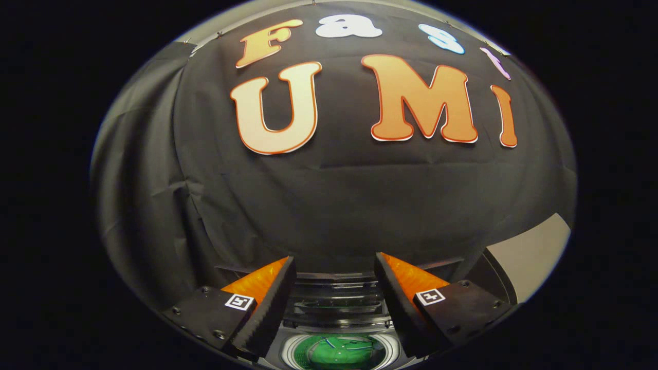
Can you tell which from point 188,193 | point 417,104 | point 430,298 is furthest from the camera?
point 188,193

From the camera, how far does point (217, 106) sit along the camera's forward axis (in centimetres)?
49.6

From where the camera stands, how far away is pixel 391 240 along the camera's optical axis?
23.46 inches

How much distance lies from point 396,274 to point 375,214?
47.1 cm

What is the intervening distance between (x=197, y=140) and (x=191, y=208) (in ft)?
1.110

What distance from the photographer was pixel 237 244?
0.707 m

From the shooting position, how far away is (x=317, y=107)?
1.505 feet

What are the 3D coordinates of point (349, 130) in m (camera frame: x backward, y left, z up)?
(-0.474, -0.049, 0.210)

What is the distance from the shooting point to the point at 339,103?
44.3cm

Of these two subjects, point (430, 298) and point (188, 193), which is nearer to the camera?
point (430, 298)

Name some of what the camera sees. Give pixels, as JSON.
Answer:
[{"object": "lid", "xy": [337, 300]}, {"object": "pale panel", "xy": [534, 252]}, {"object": "washer", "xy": [337, 320]}]

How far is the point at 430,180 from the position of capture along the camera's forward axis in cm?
49.1

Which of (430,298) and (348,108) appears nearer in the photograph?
(430,298)

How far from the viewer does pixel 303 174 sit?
554 millimetres

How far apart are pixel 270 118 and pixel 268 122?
1.5cm

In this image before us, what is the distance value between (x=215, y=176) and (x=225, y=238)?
34.6cm

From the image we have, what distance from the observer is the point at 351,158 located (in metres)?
0.508

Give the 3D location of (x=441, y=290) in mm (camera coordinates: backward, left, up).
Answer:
(-66, -63, -66)
